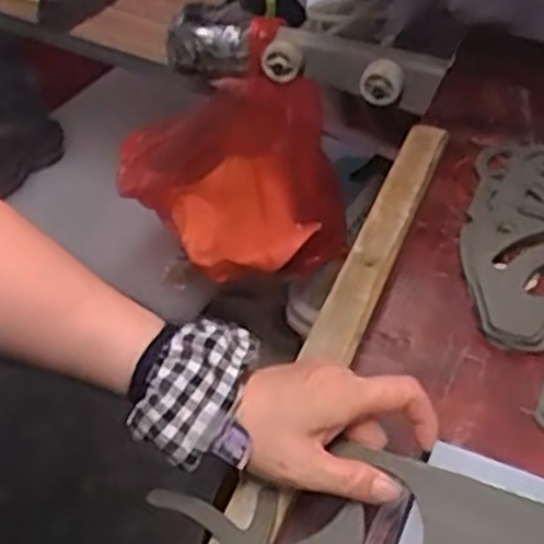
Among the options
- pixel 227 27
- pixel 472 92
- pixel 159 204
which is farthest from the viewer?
pixel 159 204

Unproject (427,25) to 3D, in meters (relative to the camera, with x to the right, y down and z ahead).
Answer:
(0.180, -0.285, 0.996)

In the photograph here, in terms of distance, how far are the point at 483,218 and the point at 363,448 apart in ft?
0.84

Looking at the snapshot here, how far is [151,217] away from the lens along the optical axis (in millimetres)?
1655

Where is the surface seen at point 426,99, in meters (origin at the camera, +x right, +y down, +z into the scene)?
(0.154, -0.172, 0.856)

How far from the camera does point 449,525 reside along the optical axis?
1.399 ft

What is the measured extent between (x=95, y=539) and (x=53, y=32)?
76.0 cm

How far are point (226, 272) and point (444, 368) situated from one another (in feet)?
2.00

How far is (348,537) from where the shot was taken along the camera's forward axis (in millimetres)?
440

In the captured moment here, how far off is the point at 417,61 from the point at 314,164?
0.28 metres

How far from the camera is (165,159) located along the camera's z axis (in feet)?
3.67

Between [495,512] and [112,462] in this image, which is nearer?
[495,512]

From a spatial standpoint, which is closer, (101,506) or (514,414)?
(514,414)

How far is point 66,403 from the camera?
1.33m

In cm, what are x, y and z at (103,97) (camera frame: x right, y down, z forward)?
(-32.6, -33.5, 163.1)

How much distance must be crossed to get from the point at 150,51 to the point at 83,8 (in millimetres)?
137

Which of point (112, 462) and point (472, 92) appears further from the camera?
point (112, 462)

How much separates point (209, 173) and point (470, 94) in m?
0.42

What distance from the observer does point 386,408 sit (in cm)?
45.2

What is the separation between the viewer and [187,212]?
1128mm

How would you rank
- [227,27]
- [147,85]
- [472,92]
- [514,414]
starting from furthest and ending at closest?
[147,85] > [227,27] > [472,92] > [514,414]

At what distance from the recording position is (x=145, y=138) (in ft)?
3.62

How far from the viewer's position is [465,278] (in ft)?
2.01
